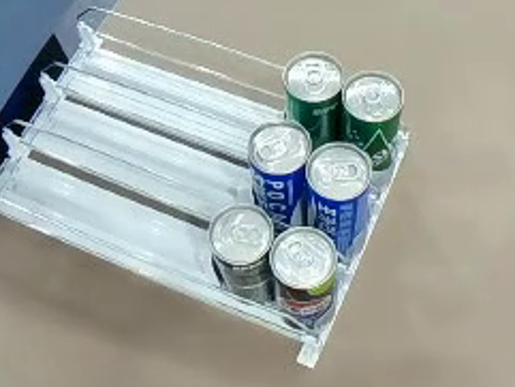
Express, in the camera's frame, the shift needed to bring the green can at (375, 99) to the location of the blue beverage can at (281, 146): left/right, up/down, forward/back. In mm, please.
left by 77 millimetres, down by 40 millimetres, back by 18 millimetres
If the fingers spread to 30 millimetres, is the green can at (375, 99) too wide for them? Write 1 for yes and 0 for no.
1
